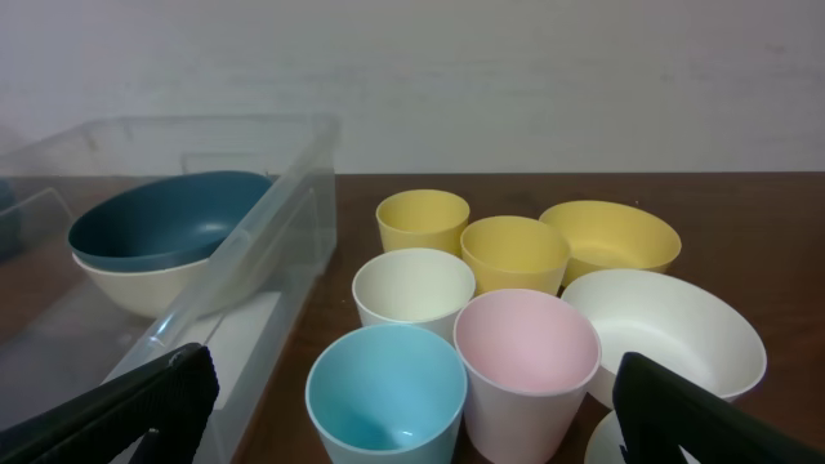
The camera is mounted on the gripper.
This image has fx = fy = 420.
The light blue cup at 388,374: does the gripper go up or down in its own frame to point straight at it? The gripper should go down.
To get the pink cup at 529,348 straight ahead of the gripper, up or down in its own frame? Move the gripper down.
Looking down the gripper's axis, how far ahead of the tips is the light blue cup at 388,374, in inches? Around 4.5 in to go.
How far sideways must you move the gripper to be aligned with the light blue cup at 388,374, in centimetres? I'd say 1.2 cm left.
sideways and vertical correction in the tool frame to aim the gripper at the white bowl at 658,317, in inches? Move 7.6 in right and 4.9 in down.
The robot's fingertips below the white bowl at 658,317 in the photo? Yes.
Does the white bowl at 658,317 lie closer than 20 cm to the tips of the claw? No.
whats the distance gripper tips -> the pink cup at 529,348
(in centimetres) The pink cup at 529,348 is 18.6 cm away.
